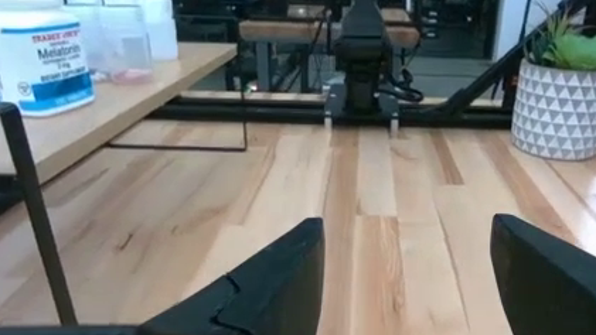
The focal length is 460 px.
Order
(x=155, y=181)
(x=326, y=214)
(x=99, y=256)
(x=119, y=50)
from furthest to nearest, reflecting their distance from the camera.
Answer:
1. (x=155, y=181)
2. (x=326, y=214)
3. (x=99, y=256)
4. (x=119, y=50)

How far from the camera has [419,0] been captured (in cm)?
221.6

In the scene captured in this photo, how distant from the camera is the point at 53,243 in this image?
260mm

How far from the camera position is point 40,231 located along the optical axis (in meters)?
0.25

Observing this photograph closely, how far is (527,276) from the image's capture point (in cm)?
8.1

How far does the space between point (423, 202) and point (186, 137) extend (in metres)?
0.38

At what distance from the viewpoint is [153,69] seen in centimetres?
45.8

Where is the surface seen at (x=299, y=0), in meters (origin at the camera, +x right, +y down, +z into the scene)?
(0.012, -0.758, 2.084)

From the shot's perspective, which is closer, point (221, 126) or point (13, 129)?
point (13, 129)

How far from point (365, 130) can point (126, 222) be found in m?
0.38

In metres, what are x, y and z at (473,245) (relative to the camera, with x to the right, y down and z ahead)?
(0.168, 0.075, 0.421)

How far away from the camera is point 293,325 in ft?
0.26

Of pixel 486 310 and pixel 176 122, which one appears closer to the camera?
pixel 486 310

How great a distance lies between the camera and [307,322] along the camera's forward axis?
0.09 meters

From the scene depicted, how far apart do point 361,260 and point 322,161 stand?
227mm

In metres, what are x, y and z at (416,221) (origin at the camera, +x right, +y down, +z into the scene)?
(0.124, 0.056, 0.467)

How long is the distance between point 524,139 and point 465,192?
18.4 cm

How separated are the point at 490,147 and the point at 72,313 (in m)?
0.56

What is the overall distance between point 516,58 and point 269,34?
4.260 feet

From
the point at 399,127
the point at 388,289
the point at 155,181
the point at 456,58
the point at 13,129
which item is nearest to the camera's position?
the point at 13,129

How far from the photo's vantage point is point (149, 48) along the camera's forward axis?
409 mm

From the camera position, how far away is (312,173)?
1.916 ft

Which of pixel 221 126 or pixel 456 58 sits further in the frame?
pixel 456 58
